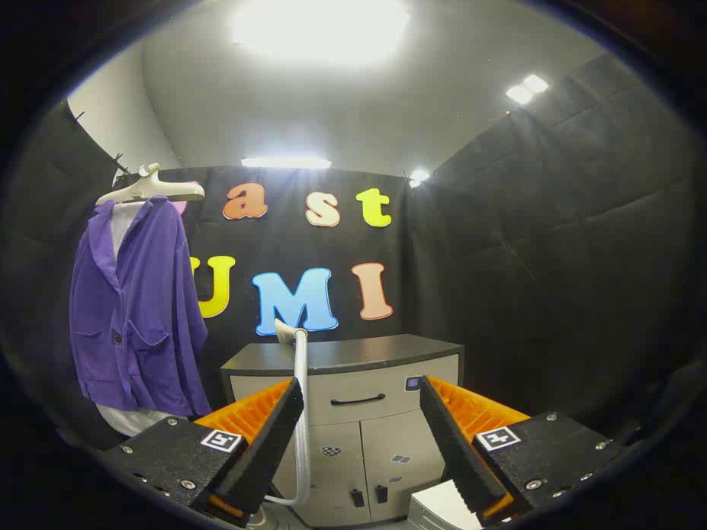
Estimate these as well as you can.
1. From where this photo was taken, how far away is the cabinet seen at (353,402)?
0.407 meters.
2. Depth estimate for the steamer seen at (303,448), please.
0.295 meters.
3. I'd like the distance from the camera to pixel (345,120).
2.349 meters.
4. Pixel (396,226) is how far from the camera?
1.270 meters.
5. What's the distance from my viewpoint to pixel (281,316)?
0.980 meters.
